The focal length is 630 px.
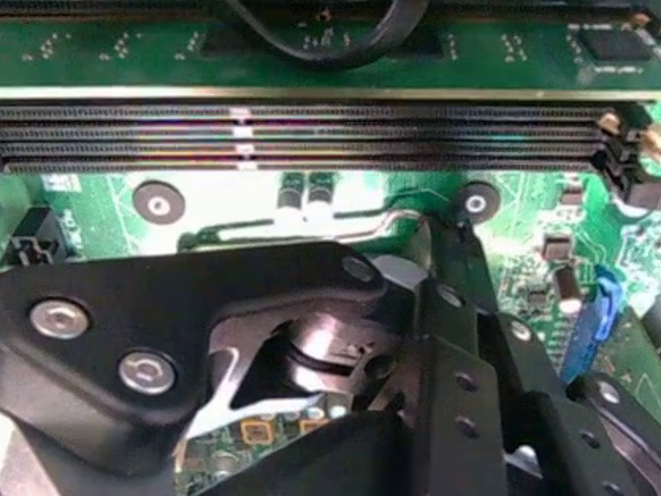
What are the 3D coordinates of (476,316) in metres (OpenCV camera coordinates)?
(0.028, 0.013, 0.116)

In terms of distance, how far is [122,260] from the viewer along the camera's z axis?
0.091m

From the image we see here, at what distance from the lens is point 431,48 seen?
10.6 cm

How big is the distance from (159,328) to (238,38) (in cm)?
5.3

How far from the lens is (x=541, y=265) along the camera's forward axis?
16.6 centimetres

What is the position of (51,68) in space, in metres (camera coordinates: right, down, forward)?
(-0.043, -0.027, 0.102)

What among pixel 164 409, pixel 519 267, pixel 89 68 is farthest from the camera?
pixel 519 267

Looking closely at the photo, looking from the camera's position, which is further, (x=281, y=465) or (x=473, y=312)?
(x=473, y=312)

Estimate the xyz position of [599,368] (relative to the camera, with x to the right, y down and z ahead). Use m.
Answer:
(0.075, 0.033, 0.167)

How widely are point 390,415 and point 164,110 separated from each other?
0.265 feet

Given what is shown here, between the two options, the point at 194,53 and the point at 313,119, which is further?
the point at 313,119

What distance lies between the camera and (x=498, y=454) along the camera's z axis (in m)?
0.079

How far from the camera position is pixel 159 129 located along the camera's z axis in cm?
13.7

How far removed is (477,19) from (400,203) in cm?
5.1

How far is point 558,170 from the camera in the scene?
0.140 metres

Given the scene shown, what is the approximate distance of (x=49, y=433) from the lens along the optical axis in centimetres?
7.3

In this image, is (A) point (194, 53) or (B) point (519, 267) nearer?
(A) point (194, 53)

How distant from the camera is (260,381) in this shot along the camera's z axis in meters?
0.114

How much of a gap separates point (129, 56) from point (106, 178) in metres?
0.054

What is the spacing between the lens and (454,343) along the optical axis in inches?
4.04

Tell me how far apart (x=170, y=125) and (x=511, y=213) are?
83 mm

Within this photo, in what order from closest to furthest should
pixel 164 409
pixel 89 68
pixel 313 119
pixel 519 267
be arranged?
1. pixel 164 409
2. pixel 89 68
3. pixel 313 119
4. pixel 519 267

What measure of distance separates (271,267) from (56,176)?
0.247 ft
